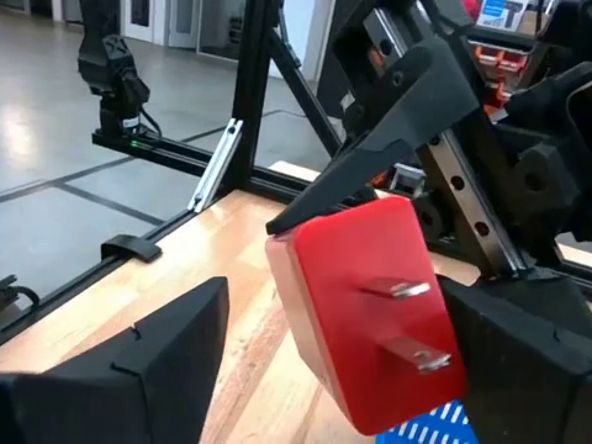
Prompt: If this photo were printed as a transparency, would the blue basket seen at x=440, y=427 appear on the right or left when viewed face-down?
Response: left

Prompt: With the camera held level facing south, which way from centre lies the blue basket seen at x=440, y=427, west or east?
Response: west

